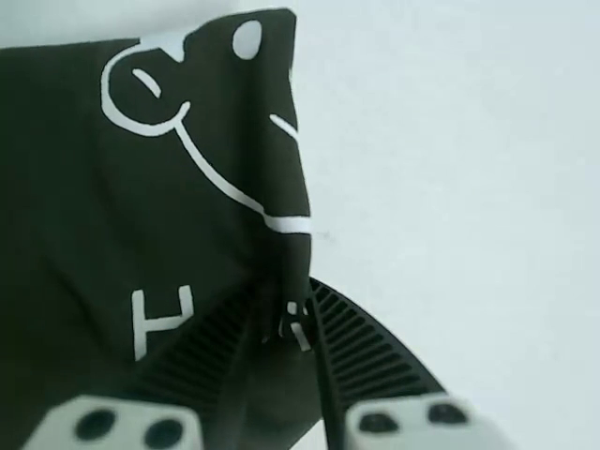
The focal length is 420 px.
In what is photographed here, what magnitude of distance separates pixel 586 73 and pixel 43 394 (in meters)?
0.241

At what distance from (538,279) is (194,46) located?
17.0 centimetres

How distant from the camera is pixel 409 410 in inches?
3.00

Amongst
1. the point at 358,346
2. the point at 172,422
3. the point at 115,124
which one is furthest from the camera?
the point at 115,124

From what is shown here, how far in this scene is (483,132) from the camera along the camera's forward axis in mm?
176

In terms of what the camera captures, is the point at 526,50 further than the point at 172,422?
Yes

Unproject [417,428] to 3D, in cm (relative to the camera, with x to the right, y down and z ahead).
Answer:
(1.9, 3.5, 7.2)

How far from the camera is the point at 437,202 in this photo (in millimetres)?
177

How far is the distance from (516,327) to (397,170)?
3.59 inches

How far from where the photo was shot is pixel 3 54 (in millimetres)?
130

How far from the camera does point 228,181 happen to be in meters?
0.135

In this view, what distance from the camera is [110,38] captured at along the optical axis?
0.147 meters

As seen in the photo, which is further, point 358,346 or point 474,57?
point 474,57

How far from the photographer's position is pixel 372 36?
0.163 metres

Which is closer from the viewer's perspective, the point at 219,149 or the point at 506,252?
the point at 219,149

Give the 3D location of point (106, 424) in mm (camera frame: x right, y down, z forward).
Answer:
(-35, 34, 72)

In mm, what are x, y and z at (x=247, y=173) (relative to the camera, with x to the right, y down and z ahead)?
(-20, -16, 134)

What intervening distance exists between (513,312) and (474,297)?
0.80 inches

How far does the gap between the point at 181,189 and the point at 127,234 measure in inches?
0.89

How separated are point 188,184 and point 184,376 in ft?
0.215

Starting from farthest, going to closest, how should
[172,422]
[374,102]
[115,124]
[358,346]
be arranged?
[374,102] > [115,124] > [358,346] > [172,422]

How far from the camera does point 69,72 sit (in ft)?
0.432

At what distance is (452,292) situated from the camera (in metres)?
0.184
